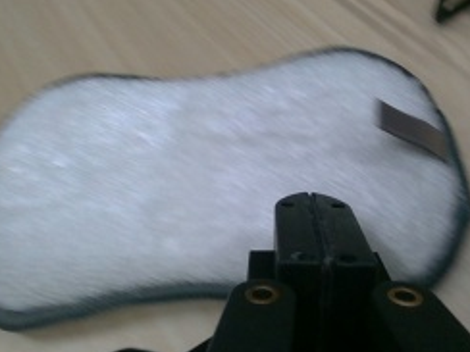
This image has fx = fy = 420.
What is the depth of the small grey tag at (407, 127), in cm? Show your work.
Physical size ≈ 2.6 cm
Edge pixels: (380, 114), (447, 147)
Size in pixels = √((447 - 380)² + (147 - 114)²) = 75 px
Depth = focal length · physical size / size in pixels = 420 · 2.6 / 75 = 14.6 cm
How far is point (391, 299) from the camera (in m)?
0.069
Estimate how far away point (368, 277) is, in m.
0.074
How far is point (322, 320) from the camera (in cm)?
7.6
